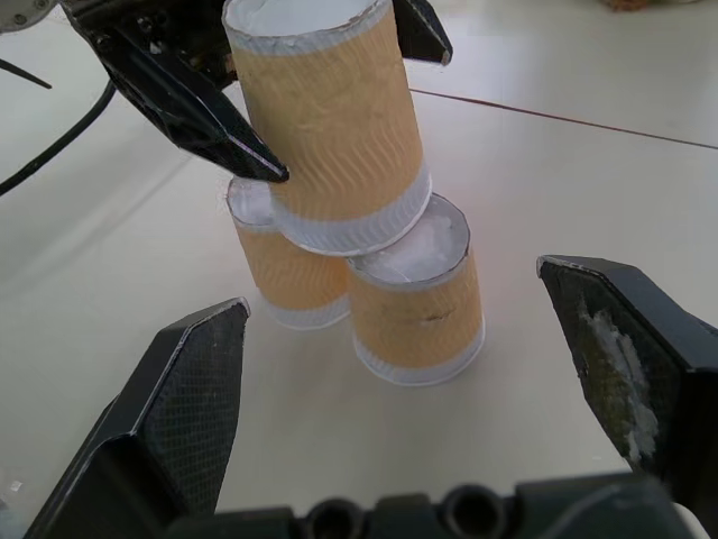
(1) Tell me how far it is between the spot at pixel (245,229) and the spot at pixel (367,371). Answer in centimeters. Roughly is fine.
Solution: about 10 centimeters
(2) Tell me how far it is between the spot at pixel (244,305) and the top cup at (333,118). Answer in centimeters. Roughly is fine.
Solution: about 6 centimeters
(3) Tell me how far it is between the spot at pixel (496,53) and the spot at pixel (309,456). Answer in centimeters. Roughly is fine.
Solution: about 38 centimeters
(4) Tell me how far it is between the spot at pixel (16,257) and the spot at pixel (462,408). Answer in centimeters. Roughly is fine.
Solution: about 32 centimeters
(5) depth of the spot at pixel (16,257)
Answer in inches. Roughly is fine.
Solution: about 12 inches
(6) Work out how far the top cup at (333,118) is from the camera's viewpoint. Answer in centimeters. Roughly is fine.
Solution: about 13 centimeters
